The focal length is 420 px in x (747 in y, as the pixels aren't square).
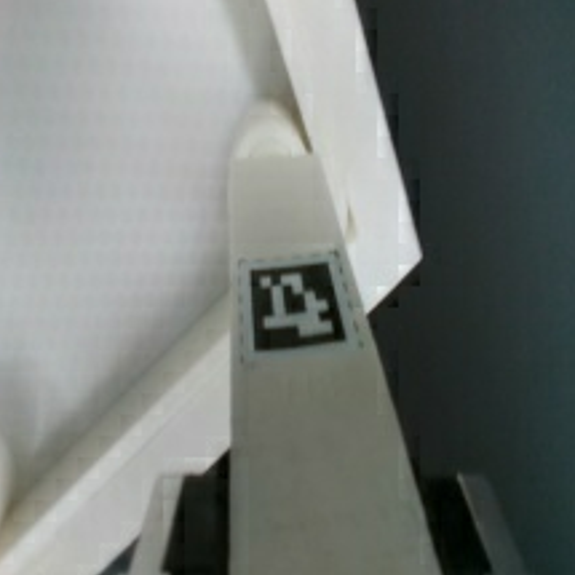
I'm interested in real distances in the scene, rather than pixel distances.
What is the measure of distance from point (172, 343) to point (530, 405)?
191 mm

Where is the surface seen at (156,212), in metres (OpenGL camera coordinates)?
(-0.058, 0.019, -0.189)

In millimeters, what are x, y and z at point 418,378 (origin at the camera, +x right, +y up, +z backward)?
(69, -27, -220)

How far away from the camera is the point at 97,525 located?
191 millimetres

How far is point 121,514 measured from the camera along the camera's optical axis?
0.190 metres

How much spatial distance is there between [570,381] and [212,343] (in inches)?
7.62

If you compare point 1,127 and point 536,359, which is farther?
point 536,359

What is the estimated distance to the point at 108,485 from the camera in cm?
18.8

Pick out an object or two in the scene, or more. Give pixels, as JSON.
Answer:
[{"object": "leg", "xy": [308, 389]}, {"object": "printed black-and-white tag", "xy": [295, 300]}]

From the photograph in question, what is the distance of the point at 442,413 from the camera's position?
22.7 cm

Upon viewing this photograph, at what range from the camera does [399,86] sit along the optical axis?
7.27 inches

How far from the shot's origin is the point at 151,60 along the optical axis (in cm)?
17.4

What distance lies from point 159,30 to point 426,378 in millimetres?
159

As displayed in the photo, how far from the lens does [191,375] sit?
17.8 cm

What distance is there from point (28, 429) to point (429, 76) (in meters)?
0.209

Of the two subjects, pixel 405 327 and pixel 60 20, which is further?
pixel 405 327

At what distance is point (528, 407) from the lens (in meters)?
0.230

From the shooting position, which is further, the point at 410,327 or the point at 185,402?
the point at 410,327
